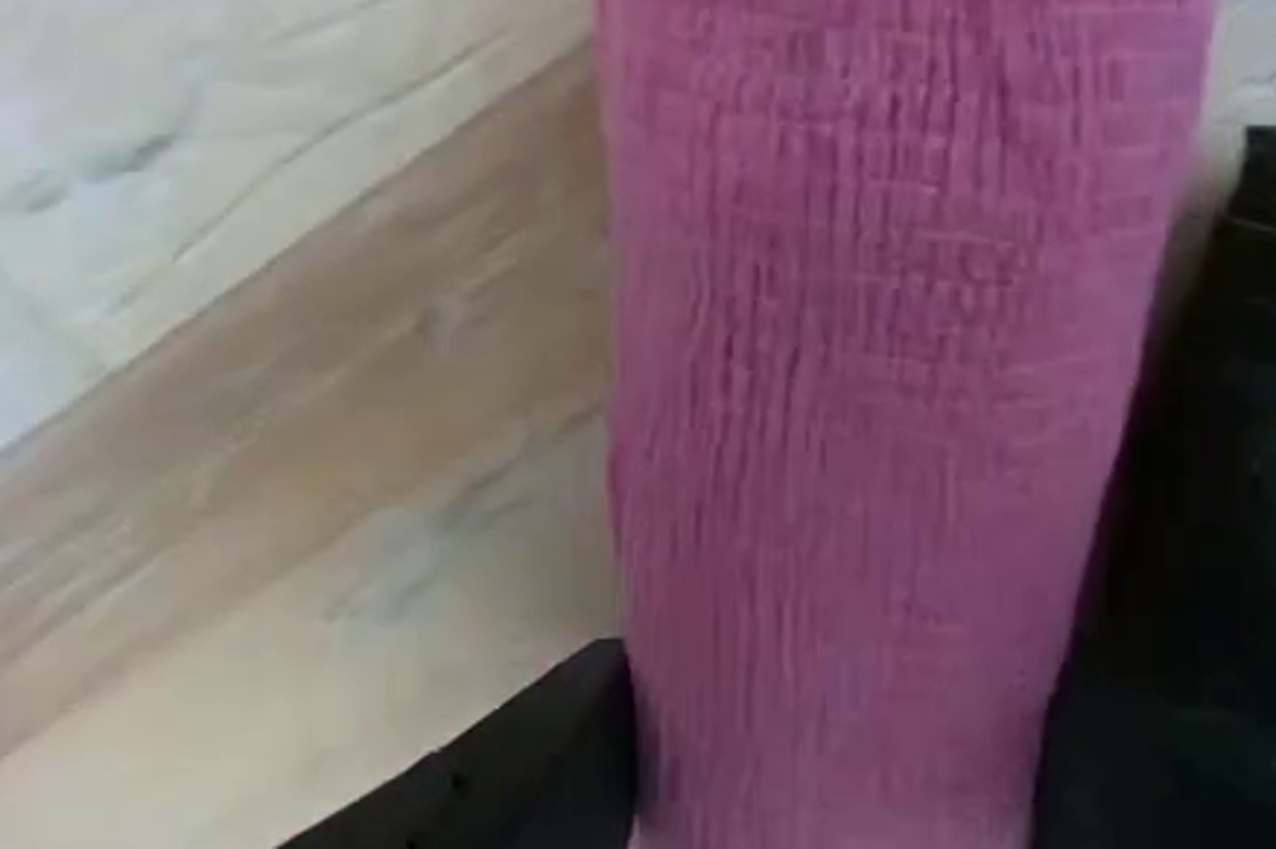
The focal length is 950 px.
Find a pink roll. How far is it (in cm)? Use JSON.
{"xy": [897, 126], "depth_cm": 6.4}
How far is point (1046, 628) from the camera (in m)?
0.082
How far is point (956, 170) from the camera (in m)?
0.065
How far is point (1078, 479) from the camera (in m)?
0.077
